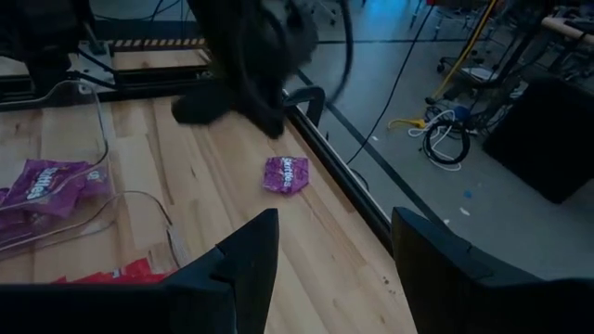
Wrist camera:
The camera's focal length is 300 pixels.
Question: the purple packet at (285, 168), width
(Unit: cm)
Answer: 6.6 centimetres

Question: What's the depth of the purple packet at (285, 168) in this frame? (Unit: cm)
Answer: 46.5 centimetres

